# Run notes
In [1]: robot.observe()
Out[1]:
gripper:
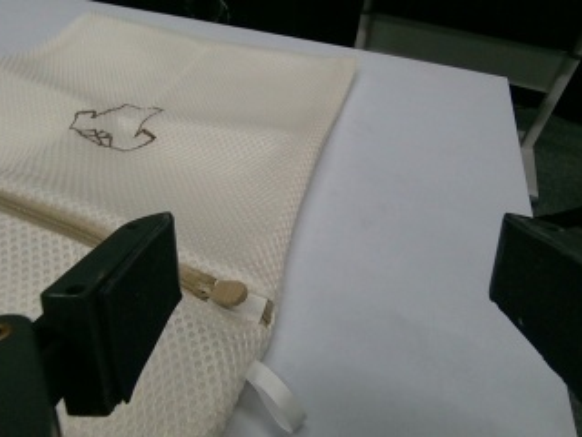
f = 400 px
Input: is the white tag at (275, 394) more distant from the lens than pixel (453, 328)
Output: no
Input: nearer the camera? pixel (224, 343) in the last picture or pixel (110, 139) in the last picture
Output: pixel (224, 343) in the last picture
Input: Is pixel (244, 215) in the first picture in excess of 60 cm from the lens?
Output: no
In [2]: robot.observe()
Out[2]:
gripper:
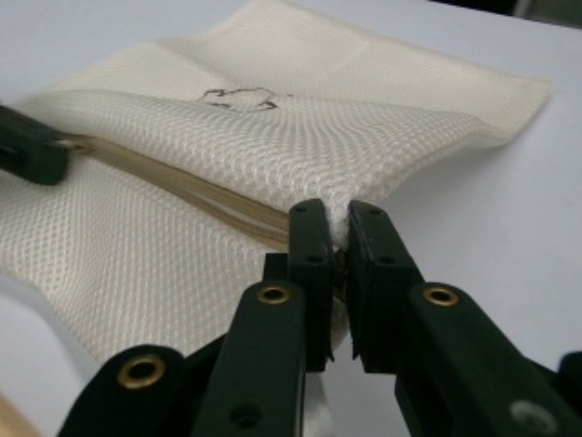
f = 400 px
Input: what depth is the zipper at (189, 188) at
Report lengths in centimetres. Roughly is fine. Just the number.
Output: 17
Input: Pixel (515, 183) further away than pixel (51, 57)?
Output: no
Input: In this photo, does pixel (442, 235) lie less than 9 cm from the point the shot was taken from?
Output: no
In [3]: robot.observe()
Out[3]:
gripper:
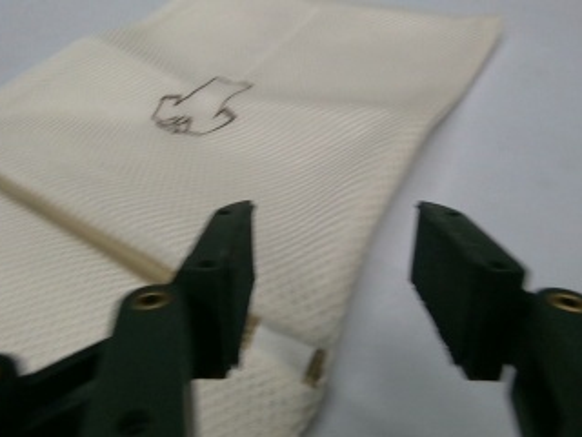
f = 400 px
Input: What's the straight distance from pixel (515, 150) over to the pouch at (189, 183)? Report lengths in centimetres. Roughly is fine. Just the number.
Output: 19
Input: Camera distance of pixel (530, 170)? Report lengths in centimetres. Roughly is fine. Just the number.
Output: 22
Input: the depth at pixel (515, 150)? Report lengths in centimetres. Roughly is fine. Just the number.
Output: 23
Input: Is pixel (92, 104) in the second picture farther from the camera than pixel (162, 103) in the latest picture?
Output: no
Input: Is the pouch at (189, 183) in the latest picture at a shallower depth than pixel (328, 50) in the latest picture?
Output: yes
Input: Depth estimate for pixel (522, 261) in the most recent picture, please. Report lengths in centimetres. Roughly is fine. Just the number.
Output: 18
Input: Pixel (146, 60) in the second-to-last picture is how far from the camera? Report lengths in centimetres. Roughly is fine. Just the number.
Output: 35
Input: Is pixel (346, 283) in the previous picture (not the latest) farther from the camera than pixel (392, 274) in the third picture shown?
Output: no
